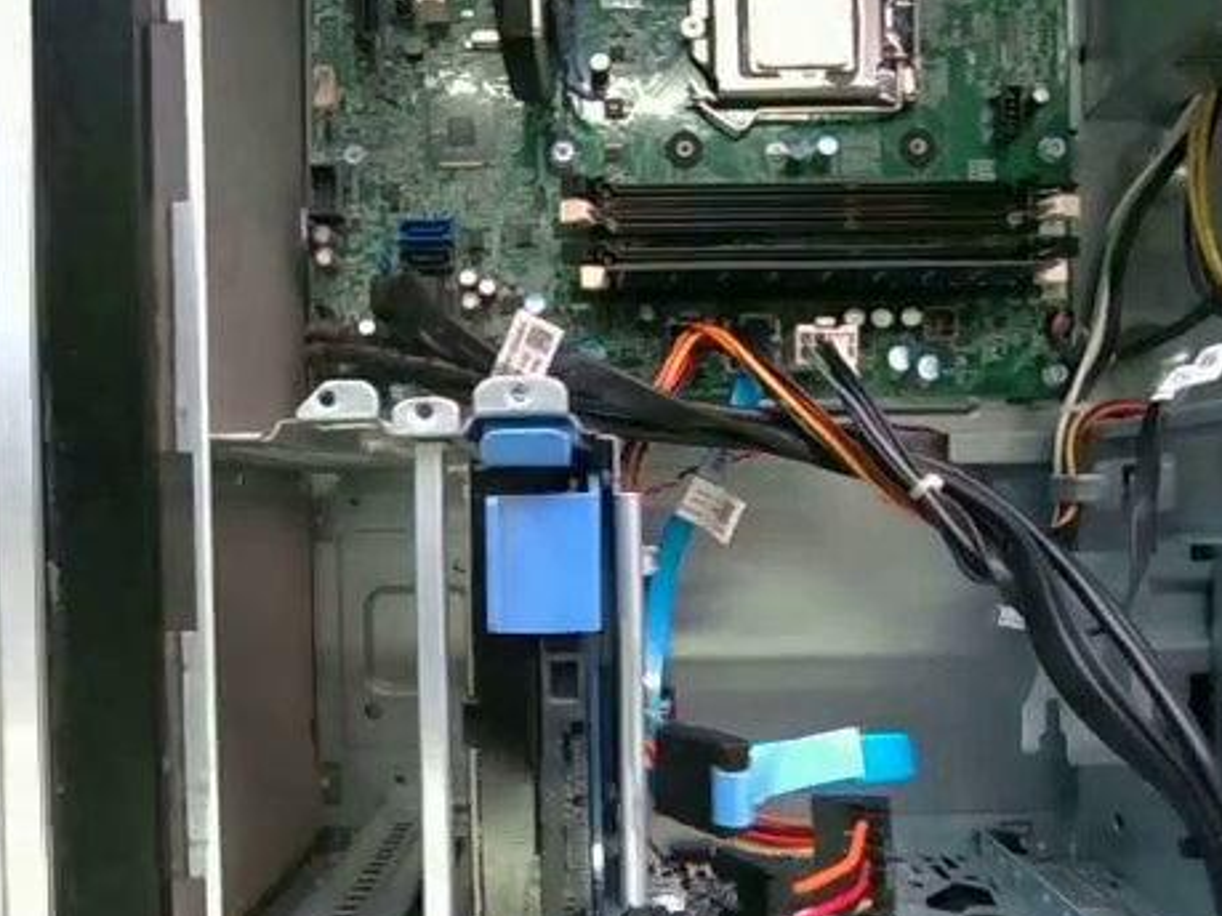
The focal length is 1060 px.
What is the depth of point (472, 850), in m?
0.204
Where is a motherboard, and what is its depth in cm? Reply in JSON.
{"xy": [624, 113], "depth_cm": 33.2}
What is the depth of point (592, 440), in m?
0.206
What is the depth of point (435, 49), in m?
0.333
